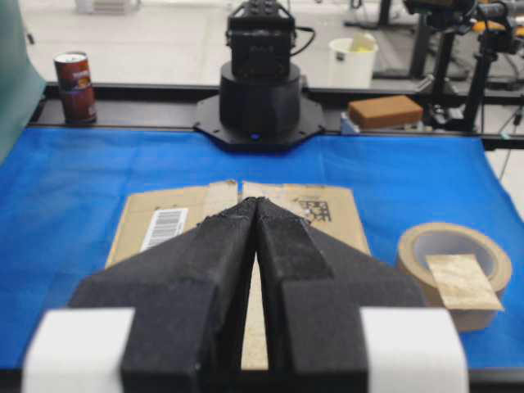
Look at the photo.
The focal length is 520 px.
What would you say the width of the red can at pixel [74, 86] is? In millimeters, please.

52 millimetres

depth from camera for the brown block at pixel [386, 111]
In millimeters, please.

832 millimetres

What's the real length of the red can at pixel [74, 86], longest dimension? In millimeters, please.

117 millimetres

